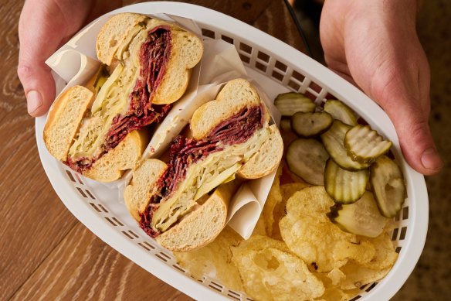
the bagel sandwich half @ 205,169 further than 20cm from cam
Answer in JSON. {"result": true}
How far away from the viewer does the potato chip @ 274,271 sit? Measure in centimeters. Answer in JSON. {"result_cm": 50.3}
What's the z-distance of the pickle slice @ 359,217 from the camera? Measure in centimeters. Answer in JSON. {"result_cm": 49.6}
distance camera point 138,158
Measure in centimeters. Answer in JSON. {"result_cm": 50.6}
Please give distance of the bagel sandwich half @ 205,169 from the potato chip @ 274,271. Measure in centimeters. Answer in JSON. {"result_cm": 8.0}
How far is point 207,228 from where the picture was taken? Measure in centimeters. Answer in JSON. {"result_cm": 49.4}
